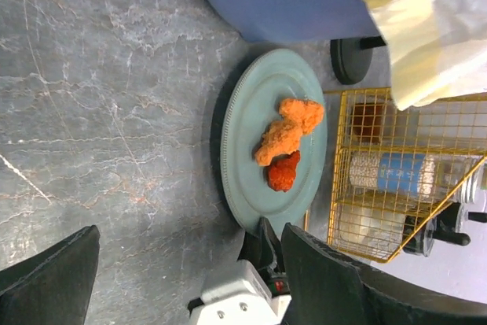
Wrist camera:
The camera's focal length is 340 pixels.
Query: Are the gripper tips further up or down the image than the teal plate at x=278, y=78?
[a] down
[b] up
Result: [a]
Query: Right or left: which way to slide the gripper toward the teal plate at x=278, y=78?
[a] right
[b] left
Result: [a]
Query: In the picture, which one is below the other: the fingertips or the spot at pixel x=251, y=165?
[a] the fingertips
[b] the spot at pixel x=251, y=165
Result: [a]
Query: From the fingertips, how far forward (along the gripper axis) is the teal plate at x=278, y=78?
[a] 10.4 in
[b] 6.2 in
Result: [a]
